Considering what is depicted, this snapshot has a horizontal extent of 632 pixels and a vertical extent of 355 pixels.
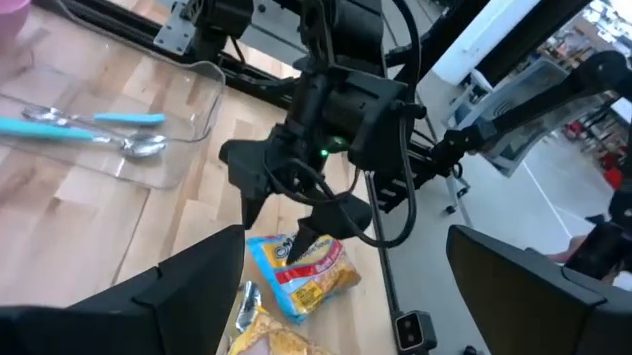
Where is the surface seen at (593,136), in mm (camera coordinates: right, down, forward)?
(4296, -635, 4932)

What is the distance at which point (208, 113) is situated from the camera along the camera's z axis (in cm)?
54.9

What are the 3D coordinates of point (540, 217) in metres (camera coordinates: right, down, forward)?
(2.279, 0.406, 3.236)

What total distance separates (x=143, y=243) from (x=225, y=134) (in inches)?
9.16

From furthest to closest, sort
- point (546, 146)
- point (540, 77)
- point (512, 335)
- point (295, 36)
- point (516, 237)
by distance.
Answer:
point (546, 146) → point (295, 36) → point (516, 237) → point (540, 77) → point (512, 335)

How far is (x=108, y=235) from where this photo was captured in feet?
1.16

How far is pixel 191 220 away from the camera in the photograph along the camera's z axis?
0.41 meters

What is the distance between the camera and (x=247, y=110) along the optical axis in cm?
60.8

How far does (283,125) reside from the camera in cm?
32.5

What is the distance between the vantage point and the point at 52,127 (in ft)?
1.27

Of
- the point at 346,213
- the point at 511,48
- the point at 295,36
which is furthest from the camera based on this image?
the point at 511,48

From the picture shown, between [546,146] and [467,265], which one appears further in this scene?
[546,146]

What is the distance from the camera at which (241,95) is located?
62.7 centimetres

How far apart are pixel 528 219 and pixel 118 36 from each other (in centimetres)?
350.0

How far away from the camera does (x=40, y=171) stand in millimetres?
358

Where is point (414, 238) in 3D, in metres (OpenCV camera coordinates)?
(0.623, 0.386, 2.040)

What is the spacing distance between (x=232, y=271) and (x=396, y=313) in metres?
0.44

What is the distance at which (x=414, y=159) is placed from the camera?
2.611 feet

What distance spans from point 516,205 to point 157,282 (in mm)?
3643

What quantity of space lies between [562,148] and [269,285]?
6.43 meters

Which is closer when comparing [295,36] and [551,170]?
[295,36]

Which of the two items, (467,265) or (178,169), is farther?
(178,169)

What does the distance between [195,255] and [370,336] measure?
420 mm
